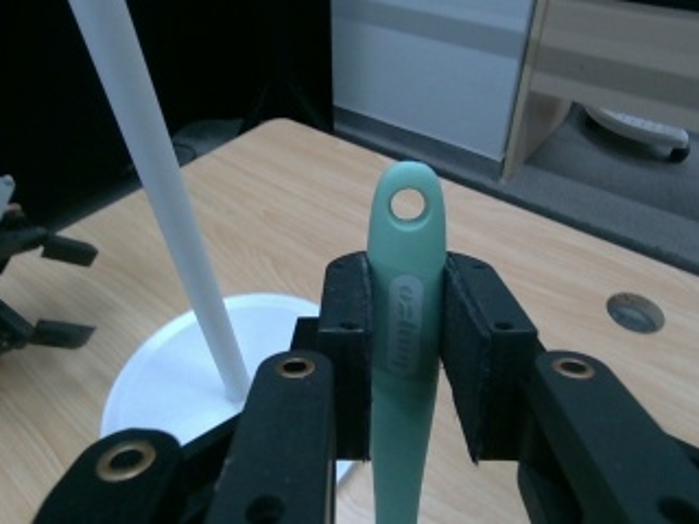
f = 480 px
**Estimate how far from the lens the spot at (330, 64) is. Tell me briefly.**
Somewhere near 5.3 ft.

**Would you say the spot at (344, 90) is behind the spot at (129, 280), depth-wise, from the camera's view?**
Yep.

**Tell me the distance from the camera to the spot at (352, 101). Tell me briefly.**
5.9 ft or so.

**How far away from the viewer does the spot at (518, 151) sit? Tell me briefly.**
Somewhere near 5.2 ft.

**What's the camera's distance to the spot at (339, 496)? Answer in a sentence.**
It's about 1.1 ft away.

